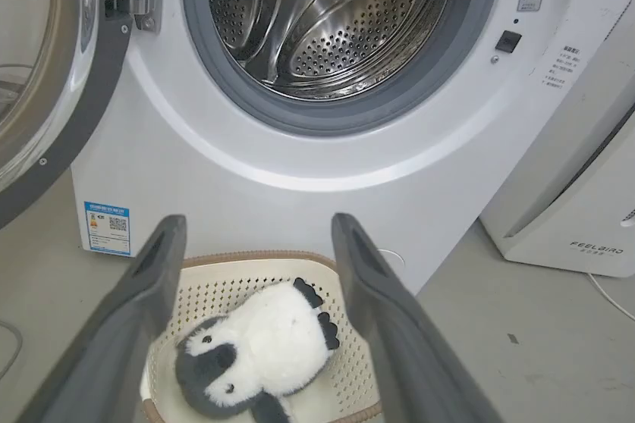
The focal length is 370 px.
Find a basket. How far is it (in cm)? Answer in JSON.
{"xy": [210, 278], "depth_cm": 52.8}
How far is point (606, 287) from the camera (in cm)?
88.3
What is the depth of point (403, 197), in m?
0.541
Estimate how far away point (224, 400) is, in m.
0.455
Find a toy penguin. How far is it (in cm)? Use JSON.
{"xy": [254, 354], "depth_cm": 46.7}
